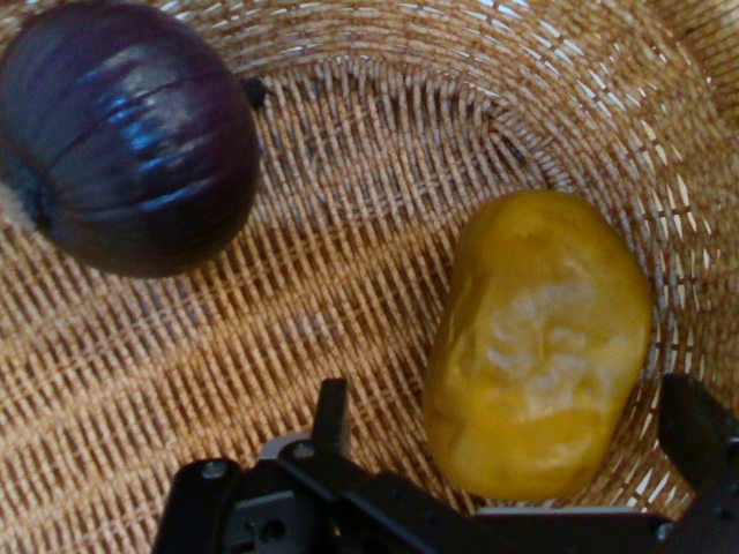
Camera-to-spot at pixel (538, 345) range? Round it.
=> The spot at pixel (538, 345) lies at roughly 19 cm from the camera.
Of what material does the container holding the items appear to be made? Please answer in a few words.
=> Woven wicker or a similar fibre
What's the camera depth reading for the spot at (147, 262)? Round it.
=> From the lens, the spot at (147, 262) is about 19 cm away.
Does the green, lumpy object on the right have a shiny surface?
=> The lumpy object on the right does have a shiny surface, but it is yellow rather than green.
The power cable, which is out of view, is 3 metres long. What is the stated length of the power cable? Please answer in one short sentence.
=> The power cable is stated to be 3 metres long.
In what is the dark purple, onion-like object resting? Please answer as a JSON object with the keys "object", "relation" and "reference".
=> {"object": "dark purple onion-like object", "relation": "in", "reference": "basket"}
